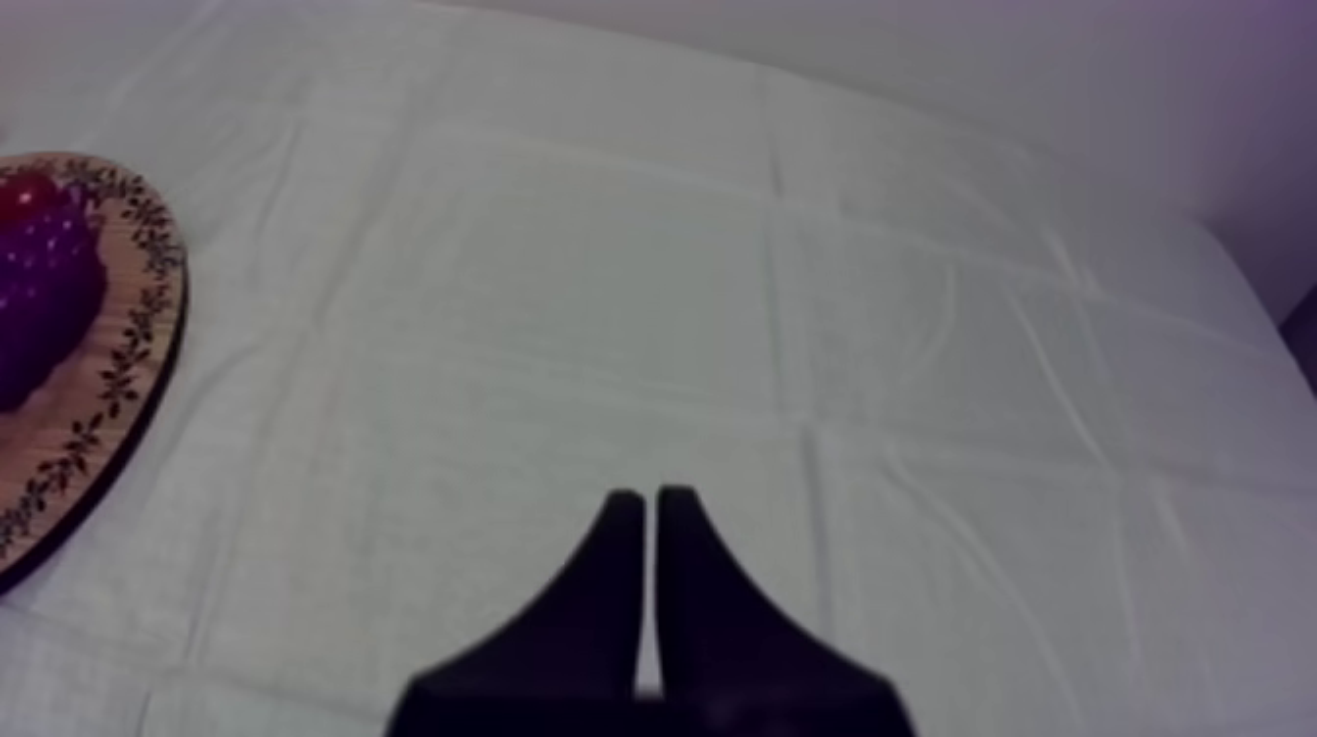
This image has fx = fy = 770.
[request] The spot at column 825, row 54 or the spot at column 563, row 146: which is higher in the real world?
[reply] spot at column 825, row 54
